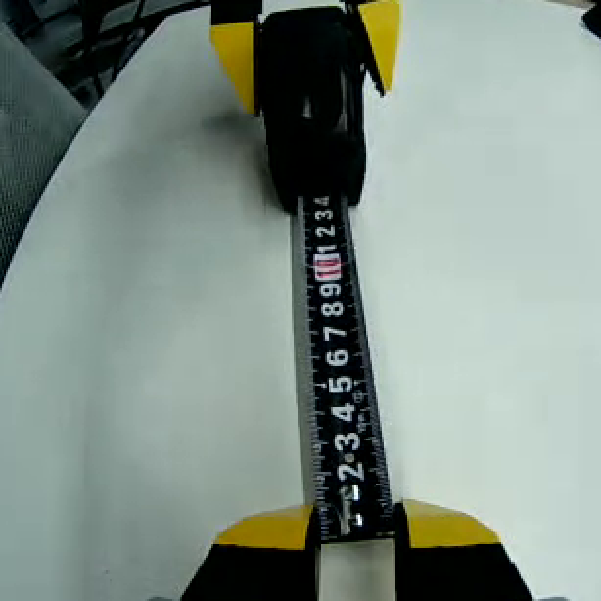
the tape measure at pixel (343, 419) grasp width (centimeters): 2.3
